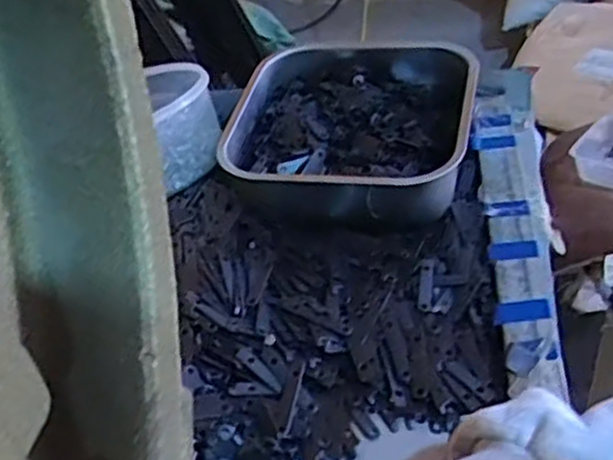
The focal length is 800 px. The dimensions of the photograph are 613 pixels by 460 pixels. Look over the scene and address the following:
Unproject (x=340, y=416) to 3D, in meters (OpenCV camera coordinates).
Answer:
(0.019, 0.106, 0.455)

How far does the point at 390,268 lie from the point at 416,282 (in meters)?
0.024

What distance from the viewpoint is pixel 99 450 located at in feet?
0.583

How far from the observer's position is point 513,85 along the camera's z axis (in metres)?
0.694

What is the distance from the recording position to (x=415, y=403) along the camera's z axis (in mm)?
455

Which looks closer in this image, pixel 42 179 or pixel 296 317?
pixel 42 179

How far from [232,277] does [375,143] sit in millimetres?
155

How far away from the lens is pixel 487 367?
465 millimetres

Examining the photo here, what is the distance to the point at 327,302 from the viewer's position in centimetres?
51.3

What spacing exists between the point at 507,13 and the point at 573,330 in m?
1.329

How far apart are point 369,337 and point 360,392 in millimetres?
37

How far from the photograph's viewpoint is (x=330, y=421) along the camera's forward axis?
454mm

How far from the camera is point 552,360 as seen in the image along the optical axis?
44.6 centimetres

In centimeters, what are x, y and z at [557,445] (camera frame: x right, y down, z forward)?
(9.4, 8.1, 30.2)

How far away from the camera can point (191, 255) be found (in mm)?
554

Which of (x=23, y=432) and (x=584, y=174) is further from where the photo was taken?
(x=584, y=174)

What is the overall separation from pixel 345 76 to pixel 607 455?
422 millimetres

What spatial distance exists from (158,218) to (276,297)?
34.7 centimetres

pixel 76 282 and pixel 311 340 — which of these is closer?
pixel 76 282

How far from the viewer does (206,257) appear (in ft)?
1.806

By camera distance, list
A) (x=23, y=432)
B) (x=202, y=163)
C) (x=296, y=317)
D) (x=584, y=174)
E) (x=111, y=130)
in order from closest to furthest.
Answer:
(x=23, y=432), (x=111, y=130), (x=296, y=317), (x=202, y=163), (x=584, y=174)

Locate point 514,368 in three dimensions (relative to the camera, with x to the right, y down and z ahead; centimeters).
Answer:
(11.4, 7.6, 44.2)

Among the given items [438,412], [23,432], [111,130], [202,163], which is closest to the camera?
[23,432]
